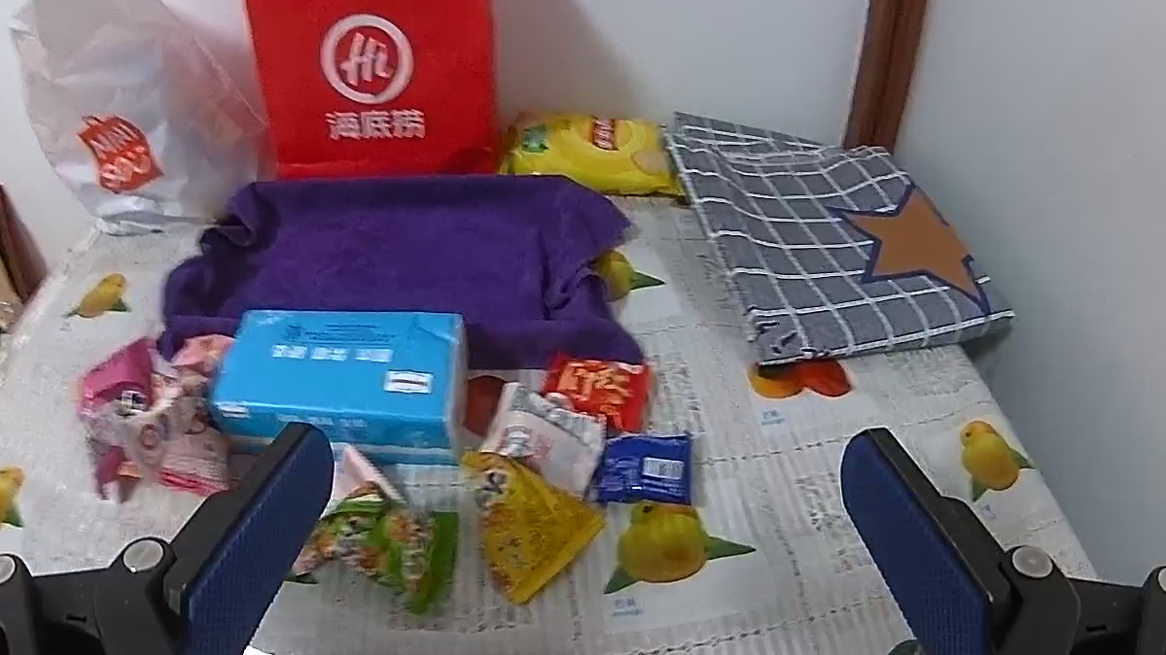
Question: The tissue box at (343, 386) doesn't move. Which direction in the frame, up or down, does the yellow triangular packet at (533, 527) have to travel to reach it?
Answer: Up.

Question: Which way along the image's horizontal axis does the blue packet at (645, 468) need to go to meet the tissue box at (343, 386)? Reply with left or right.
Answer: Left.

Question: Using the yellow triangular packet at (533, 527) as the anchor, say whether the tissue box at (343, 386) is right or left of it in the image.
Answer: Left.

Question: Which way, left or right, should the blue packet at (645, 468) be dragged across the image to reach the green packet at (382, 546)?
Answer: Left.

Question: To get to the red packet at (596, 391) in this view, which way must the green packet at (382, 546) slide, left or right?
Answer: Right.

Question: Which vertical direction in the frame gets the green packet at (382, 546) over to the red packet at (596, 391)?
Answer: Up.

